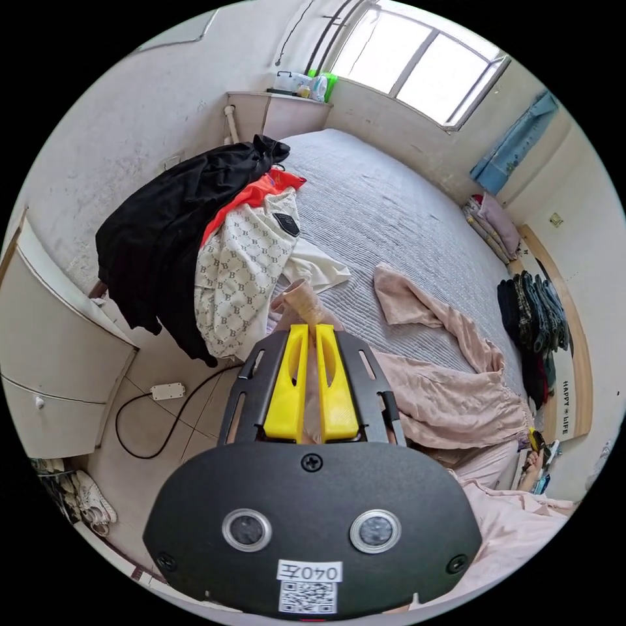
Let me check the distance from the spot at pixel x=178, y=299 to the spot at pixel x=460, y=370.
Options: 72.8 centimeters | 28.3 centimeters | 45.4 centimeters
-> 72.8 centimeters
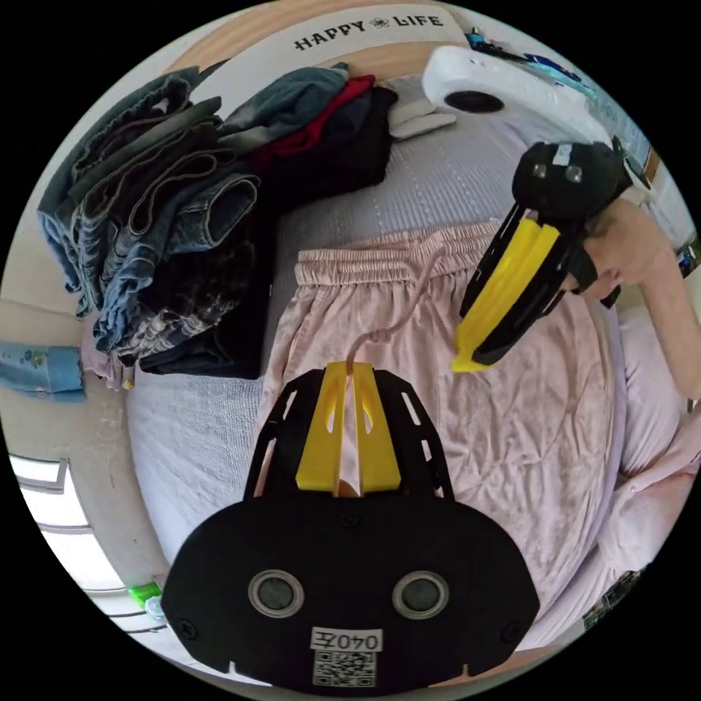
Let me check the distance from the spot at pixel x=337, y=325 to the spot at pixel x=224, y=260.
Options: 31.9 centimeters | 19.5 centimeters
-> 19.5 centimeters
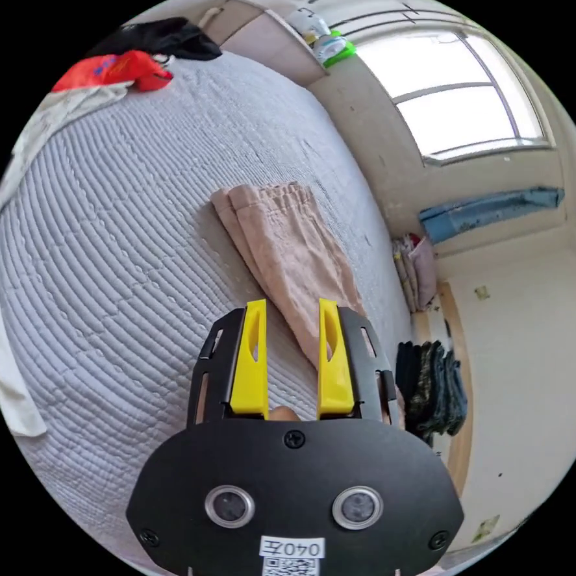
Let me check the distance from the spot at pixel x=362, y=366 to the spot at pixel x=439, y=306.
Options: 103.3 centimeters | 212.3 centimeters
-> 212.3 centimeters
